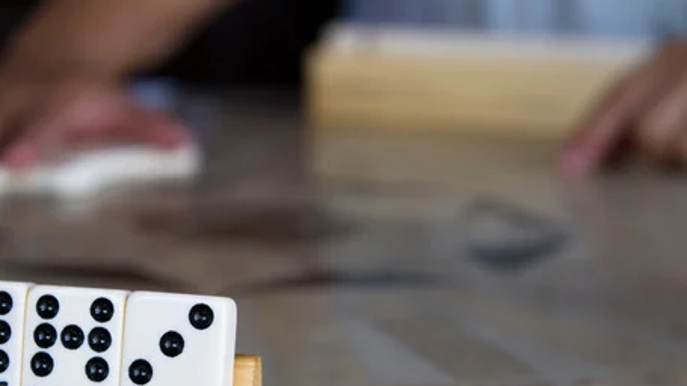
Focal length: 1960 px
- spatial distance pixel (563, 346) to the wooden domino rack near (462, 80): 19.1 inches
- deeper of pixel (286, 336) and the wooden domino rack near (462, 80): The wooden domino rack near (462, 80)
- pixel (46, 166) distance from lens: 32.5 inches
